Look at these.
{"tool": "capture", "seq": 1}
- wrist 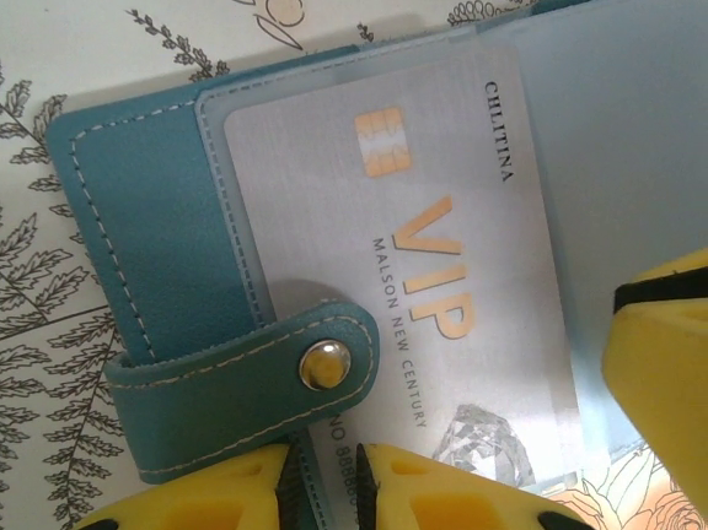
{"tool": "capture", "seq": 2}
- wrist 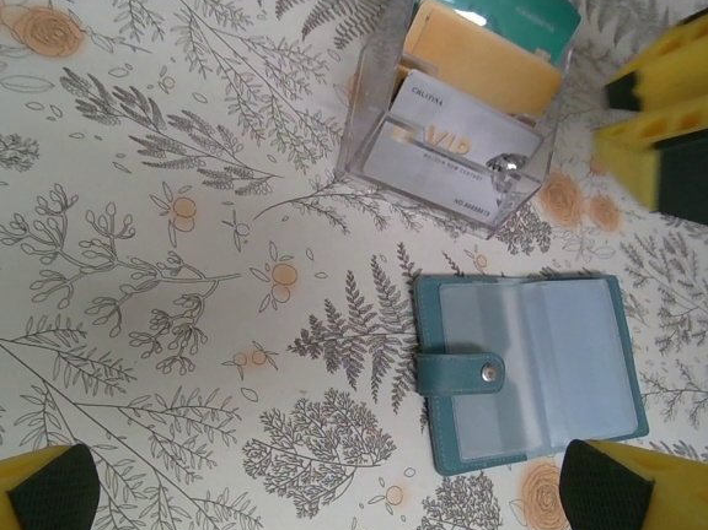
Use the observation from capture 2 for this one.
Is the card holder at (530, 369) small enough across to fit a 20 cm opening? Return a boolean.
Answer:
true
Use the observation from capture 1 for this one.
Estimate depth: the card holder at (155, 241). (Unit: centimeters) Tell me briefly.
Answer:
Roughly 8.1 cm from the viewpoint.
